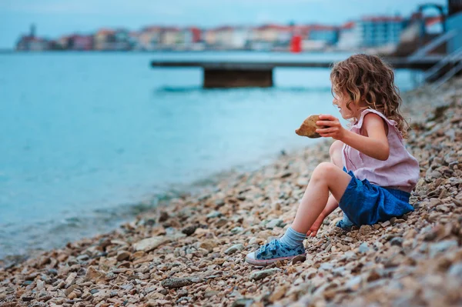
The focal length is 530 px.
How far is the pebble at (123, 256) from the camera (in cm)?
406.6
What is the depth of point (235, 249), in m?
3.523
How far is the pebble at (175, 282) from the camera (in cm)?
300.0
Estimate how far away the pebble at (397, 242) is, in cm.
226.4
